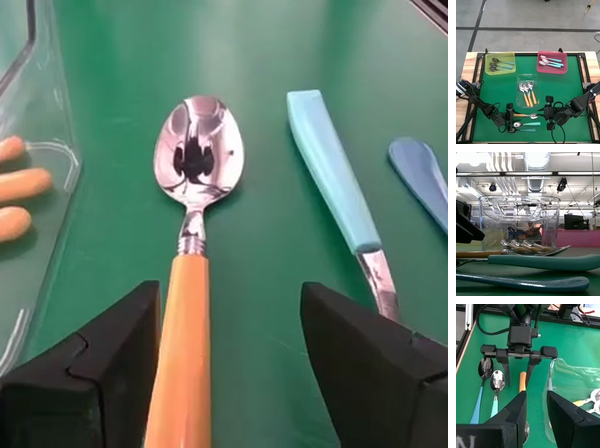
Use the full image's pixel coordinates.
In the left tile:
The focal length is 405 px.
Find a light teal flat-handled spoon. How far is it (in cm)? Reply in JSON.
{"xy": [335, 175], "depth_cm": 16.7}
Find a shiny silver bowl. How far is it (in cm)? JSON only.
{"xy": [198, 156], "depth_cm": 17.7}
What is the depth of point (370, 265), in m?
0.138
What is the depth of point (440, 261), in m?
0.149
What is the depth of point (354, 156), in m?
0.195
